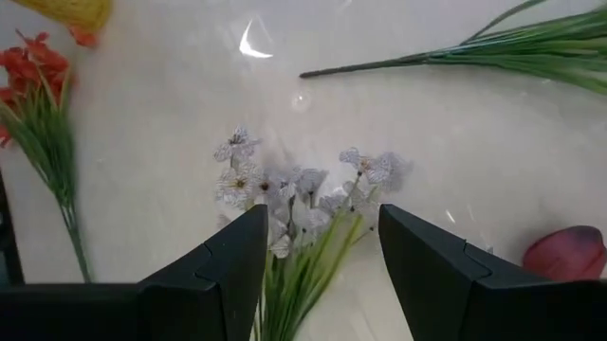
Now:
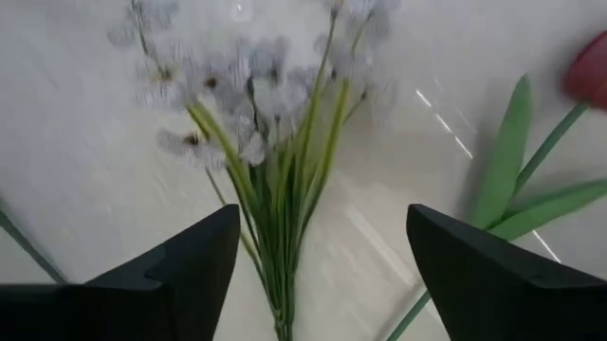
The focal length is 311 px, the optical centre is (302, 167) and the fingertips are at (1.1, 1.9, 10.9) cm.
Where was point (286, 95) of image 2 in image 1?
[315, 216]
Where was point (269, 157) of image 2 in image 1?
[291, 255]
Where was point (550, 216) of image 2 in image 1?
out of view
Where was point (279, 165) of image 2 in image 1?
[296, 262]
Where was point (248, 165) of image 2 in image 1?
[274, 256]
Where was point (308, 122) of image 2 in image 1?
[325, 238]
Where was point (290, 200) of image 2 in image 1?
[297, 292]
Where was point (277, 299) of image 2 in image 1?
out of view
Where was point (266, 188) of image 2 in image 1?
[282, 278]
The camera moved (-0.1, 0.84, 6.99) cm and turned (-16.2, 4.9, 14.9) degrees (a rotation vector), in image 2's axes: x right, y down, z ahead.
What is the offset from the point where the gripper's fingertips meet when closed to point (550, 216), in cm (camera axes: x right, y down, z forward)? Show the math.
Same point in image 1: out of view, so can't triangulate
Estimated depth ~ 16.2 cm
Right of the camera ~ 13.1 cm
Down from the camera ~ 2.6 cm
Offset = (right, down, depth) - fingertips = (13.1, 2.6, 16.2) - (1.1, 1.9, 10.9) = (12.0, 0.7, 5.3) cm
Between the fingers? no
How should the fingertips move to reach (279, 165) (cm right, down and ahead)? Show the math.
Same point in image 1: (296, 262)
Lens distortion: small
With the camera's turn undone = (296, 262) rotated by (16.2, -4.9, -14.9) degrees = (283, 174)
Shift in y = 174 - 165 = 9 px, too small to triangulate
Estimated depth ~ 18.1 cm
Right of the camera = (x - centre x) * depth / focal length = (279 - 302) * 18.1 / 311 = -1.3 cm
Down from the camera = (y - centre y) * depth / focal length = (165 - 167) * 18.1 / 311 = -0.1 cm
Offset = (right, down, depth) - fingertips = (-1.3, -0.1, 18.1) - (1.1, 1.9, 10.9) = (-2.4, -2.0, 7.2) cm
Between the fingers? no
